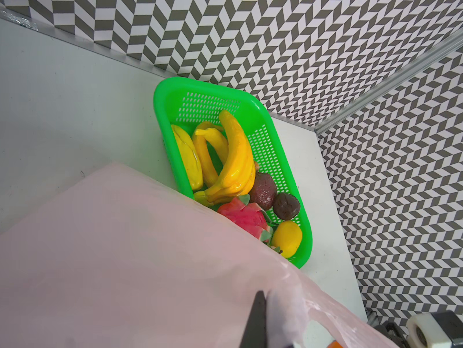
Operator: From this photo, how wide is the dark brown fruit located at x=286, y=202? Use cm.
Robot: The dark brown fruit located at x=286, y=202 measures 5.7 centimeters across.
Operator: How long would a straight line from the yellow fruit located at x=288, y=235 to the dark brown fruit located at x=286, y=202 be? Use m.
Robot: Taking depth into account, the yellow fruit located at x=288, y=235 and the dark brown fruit located at x=286, y=202 are 0.064 meters apart.
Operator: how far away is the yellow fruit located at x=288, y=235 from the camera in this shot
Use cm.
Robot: The estimated depth of the yellow fruit located at x=288, y=235 from the camera is 40.0 centimeters.
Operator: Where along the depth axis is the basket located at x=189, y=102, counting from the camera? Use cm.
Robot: Along the camera's viewing axis, the basket located at x=189, y=102 is 38.0 centimeters out.
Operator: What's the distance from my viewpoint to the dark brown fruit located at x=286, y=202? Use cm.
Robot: The distance between the lens and the dark brown fruit located at x=286, y=202 is 41.7 centimeters.
